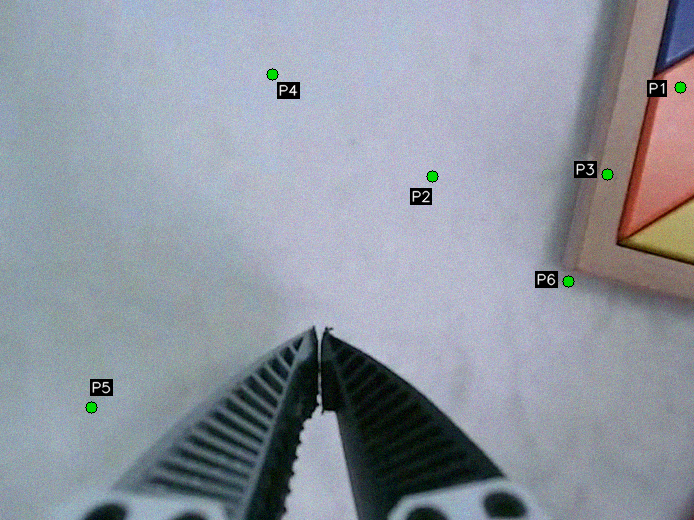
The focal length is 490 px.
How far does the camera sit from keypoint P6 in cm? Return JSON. {"value_cm": 14.7}
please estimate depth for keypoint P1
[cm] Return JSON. {"value_cm": 14.6}
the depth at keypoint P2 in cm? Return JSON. {"value_cm": 14.5}
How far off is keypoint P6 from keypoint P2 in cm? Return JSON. {"value_cm": 5.2}
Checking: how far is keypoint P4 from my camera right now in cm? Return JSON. {"value_cm": 14.3}
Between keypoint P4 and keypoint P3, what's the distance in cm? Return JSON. {"value_cm": 10.3}
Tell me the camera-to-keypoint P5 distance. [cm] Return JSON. {"value_cm": 13.9}
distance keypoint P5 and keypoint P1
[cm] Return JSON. {"value_cm": 19.5}
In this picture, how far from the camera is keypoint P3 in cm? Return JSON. {"value_cm": 14.5}
